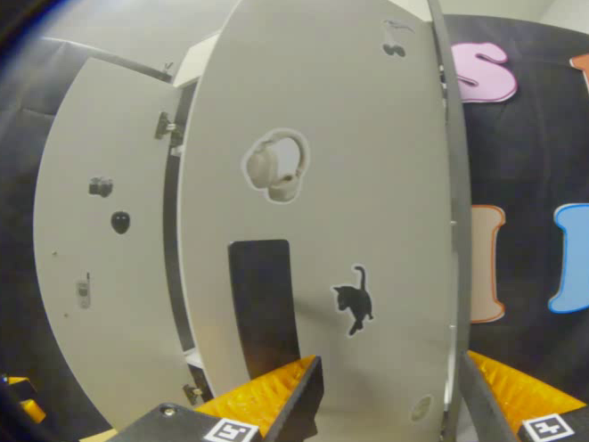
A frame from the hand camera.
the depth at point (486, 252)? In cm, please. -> 53.0 cm
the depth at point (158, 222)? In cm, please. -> 49.5 cm
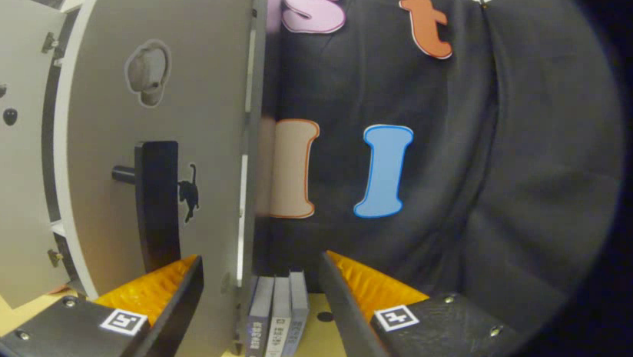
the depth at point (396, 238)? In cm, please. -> 77.8 cm
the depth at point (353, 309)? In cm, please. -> 9.8 cm
